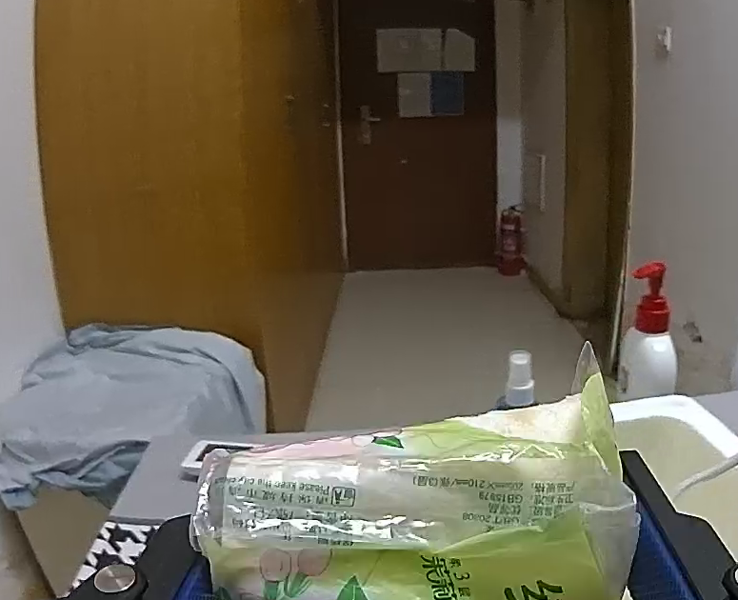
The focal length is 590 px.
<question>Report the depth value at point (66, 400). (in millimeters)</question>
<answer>About 1191 mm</answer>
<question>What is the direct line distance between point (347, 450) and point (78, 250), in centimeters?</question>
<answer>About 156.4 cm</answer>
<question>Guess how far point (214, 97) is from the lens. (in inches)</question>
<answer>About 51.8 in</answer>
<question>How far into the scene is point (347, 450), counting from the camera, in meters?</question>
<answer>About 0.094 m</answer>
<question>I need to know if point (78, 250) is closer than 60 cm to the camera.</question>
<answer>Nope</answer>
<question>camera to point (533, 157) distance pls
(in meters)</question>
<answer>About 3.430 m</answer>
